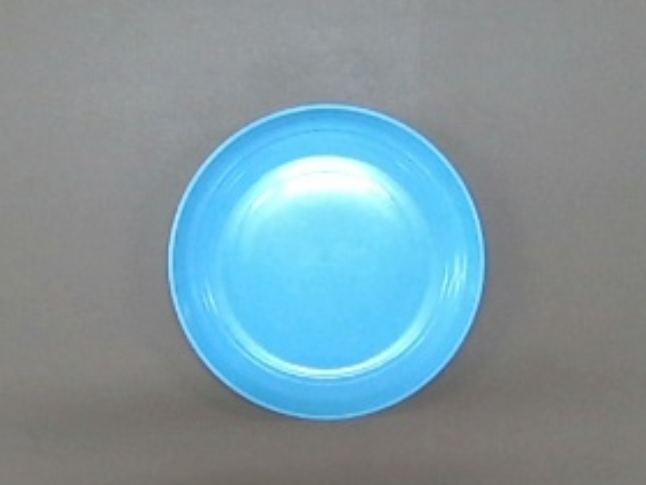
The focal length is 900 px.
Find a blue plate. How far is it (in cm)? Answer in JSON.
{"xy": [328, 248], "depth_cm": 57.8}
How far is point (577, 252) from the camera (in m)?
0.581
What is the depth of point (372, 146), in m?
0.568
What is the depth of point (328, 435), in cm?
59.5
